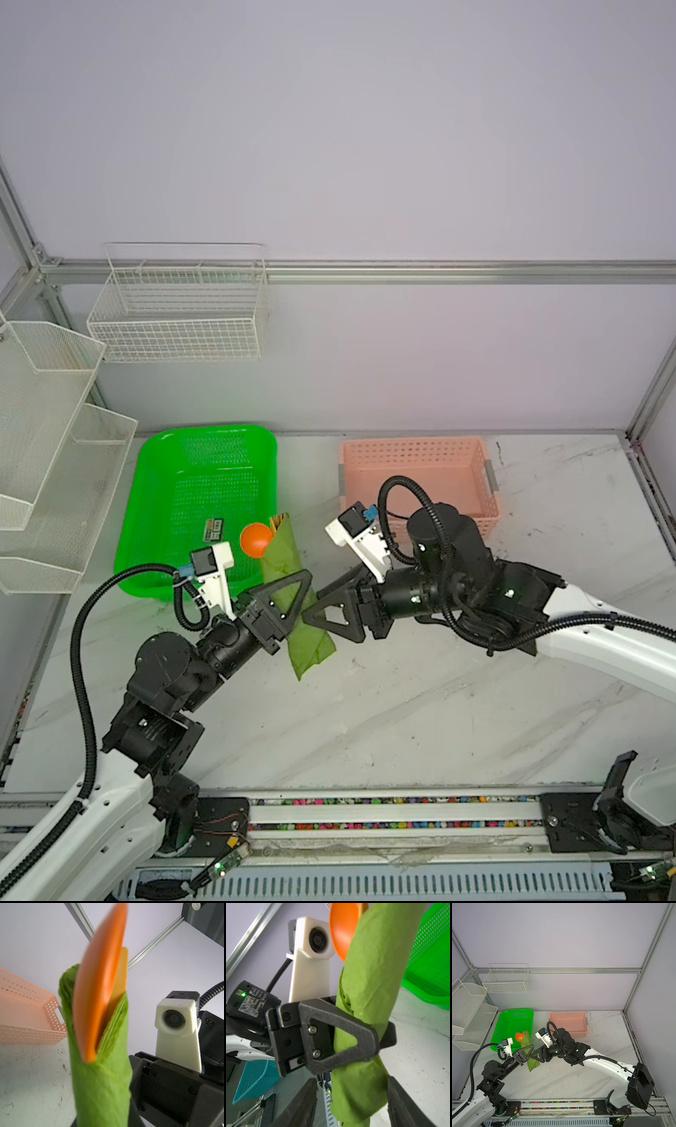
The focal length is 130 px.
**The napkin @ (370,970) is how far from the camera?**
about 7 cm

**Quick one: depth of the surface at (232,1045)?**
about 32 cm

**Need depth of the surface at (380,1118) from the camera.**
about 29 cm

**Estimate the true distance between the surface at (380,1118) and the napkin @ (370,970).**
about 35 cm

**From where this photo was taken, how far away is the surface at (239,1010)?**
about 17 cm

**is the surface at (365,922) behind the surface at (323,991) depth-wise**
no

